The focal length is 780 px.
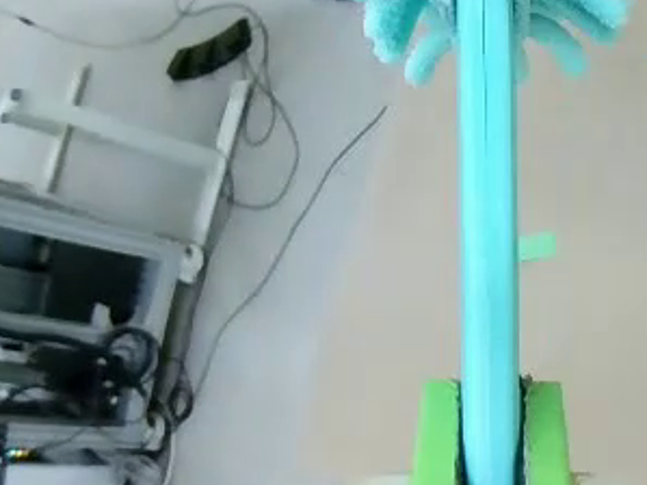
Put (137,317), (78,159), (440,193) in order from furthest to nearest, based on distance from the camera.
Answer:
(78,159) → (137,317) → (440,193)

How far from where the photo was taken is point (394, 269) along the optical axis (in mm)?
732

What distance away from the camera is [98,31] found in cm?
300.9

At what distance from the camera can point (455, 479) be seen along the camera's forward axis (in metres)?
0.119

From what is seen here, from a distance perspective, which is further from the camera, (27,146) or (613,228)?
(27,146)

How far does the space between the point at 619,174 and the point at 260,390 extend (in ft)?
5.125

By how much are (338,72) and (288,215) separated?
398 millimetres

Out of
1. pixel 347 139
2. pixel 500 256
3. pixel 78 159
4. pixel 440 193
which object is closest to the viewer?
pixel 500 256

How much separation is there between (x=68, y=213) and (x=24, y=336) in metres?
0.322

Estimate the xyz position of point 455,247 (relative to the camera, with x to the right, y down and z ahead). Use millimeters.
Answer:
(117, 5, 692)

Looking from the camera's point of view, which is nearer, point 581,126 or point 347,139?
point 581,126

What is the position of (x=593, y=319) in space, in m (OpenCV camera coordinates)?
(0.212, 0.063, 0.595)

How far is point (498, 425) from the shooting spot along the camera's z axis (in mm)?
121

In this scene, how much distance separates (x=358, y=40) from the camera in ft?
6.648

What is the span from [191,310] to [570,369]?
1.777 metres

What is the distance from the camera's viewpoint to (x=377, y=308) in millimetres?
738

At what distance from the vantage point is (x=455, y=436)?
125 millimetres

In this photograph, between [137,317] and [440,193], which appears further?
[137,317]

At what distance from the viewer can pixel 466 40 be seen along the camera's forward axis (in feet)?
0.408

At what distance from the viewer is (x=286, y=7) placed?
2253 millimetres

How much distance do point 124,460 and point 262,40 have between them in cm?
129.2

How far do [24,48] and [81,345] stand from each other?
79.97 inches

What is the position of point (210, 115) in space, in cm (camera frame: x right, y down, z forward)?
(-35.2, -38.2, 238.4)
